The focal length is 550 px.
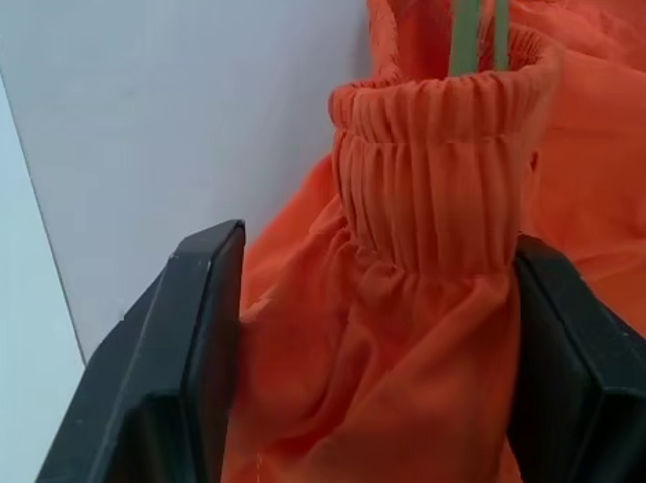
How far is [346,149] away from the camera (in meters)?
0.077

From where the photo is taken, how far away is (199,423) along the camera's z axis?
2.54 inches

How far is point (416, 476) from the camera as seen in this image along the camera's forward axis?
0.077m

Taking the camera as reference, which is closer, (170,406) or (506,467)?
(170,406)

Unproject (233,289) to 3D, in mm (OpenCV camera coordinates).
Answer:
(-14, 8, 87)

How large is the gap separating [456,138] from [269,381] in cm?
4.6

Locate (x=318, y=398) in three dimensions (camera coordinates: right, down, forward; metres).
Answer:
(-0.001, 0.024, 0.084)

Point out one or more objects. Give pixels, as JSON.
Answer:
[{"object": "gathered band", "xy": [446, 163]}]

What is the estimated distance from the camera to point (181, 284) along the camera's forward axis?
0.074 meters

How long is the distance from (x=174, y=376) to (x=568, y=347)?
0.154 feet

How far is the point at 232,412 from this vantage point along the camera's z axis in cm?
8.7

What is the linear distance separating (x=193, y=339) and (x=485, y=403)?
4.0cm

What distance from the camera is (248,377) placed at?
0.287ft

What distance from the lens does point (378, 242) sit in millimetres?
78

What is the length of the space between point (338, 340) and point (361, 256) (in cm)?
1.3

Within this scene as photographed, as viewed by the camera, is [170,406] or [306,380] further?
[306,380]

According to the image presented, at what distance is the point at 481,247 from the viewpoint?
7.4cm
